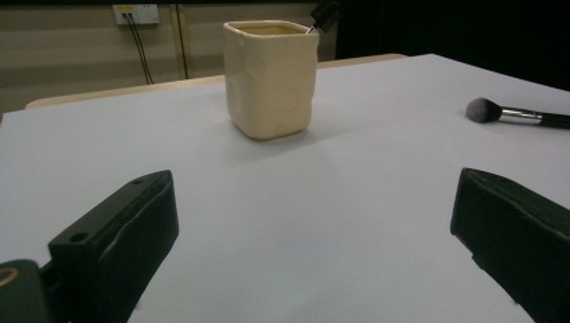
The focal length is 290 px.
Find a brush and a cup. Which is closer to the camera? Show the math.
Brush: pixel (510, 115), depth ≈ 38.1 cm
Cup: pixel (270, 77), depth ≈ 27.6 cm
Compare the depths: 27.6 < 38.1
Answer: cup
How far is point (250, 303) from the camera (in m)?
0.169
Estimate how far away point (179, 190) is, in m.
0.248
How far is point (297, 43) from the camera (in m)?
0.272
